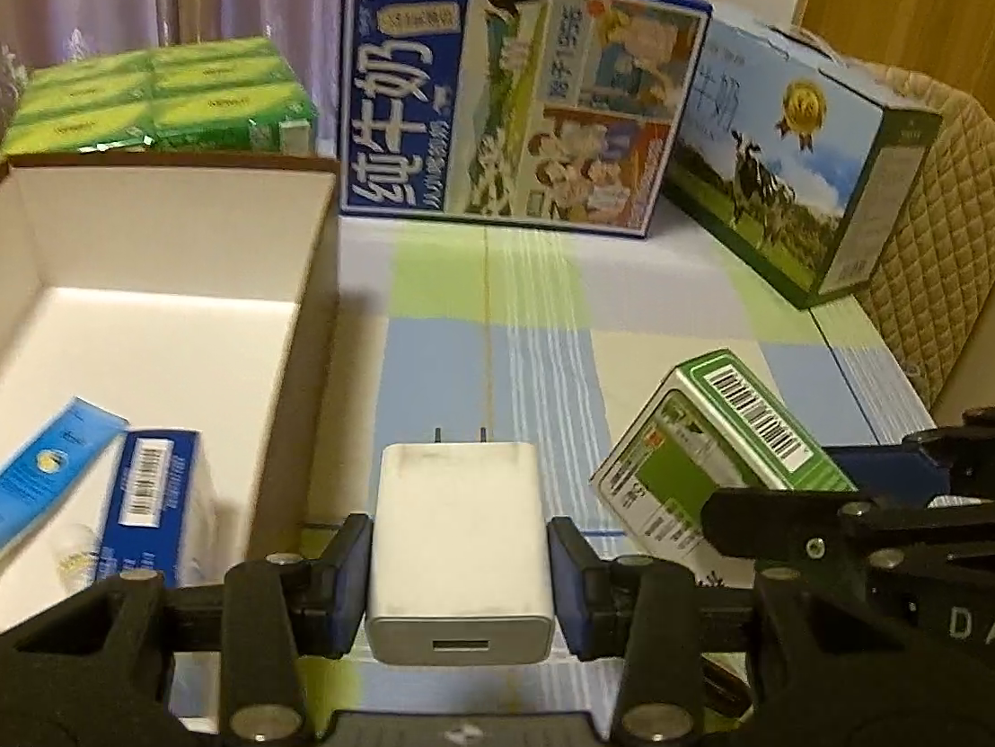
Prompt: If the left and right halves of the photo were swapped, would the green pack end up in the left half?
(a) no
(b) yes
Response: (a)

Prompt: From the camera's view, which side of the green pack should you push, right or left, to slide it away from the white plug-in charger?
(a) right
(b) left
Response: (a)

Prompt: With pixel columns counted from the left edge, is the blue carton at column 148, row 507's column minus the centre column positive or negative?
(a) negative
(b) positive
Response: (a)

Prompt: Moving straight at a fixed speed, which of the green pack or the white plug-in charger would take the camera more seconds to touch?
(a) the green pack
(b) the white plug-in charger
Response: (a)

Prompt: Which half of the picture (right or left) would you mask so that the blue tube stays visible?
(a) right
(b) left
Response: (a)

